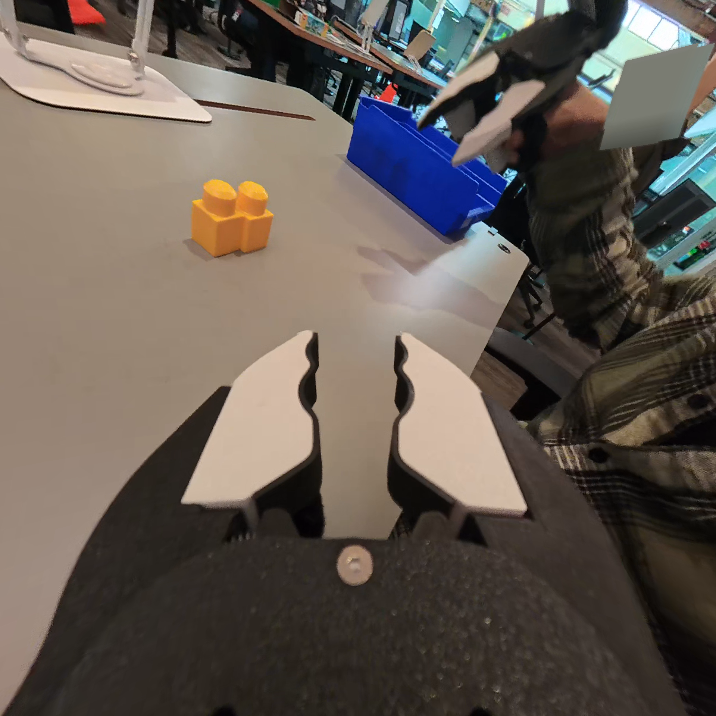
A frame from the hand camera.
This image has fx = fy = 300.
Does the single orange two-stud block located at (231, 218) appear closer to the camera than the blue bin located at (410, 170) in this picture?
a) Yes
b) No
a) Yes

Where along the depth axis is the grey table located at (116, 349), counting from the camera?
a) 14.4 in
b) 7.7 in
b) 7.7 in

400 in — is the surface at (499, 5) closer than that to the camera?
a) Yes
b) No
a) Yes

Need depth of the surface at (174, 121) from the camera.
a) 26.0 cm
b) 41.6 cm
b) 41.6 cm

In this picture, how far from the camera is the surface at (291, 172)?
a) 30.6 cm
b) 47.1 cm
b) 47.1 cm

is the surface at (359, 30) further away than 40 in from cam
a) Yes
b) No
a) Yes

